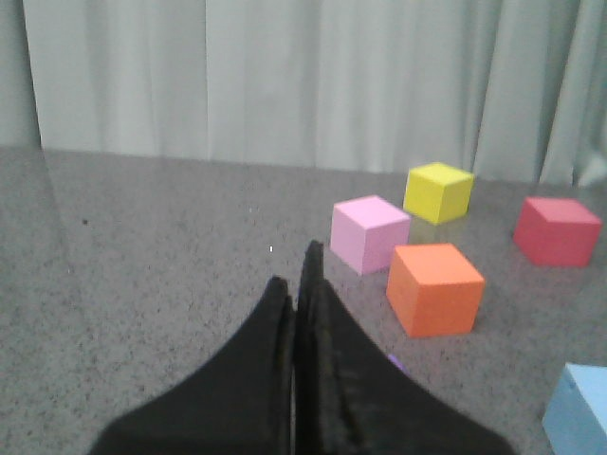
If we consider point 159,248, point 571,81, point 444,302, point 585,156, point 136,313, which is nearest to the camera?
point 444,302

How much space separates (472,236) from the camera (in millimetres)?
591

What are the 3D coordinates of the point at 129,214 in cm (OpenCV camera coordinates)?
(-22.6, 1.1, 60.5)

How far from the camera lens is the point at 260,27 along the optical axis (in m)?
0.711

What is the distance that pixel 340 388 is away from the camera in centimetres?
7.0

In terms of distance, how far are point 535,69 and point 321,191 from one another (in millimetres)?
362

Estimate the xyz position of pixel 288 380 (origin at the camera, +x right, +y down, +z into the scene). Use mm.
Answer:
(-3, 34, 92)

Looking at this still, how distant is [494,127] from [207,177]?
45.6 cm

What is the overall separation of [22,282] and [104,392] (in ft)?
0.604

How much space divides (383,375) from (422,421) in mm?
15

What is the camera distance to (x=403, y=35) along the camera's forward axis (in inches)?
27.25

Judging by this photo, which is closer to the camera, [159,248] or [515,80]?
[159,248]

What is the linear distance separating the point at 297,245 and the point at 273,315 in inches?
17.92

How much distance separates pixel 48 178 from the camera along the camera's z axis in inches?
27.40

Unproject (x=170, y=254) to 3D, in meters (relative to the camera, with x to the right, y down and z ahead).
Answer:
(-0.150, 0.054, 0.522)

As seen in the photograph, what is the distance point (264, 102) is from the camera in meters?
0.756

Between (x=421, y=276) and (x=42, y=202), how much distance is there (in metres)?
0.507

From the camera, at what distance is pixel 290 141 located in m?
0.780

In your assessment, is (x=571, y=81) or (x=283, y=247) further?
(x=571, y=81)

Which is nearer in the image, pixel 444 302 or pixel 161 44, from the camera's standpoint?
pixel 444 302

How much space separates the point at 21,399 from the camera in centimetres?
34.0

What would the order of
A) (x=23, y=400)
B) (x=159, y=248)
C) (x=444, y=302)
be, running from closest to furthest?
(x=23, y=400) → (x=444, y=302) → (x=159, y=248)

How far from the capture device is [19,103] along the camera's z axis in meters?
0.788
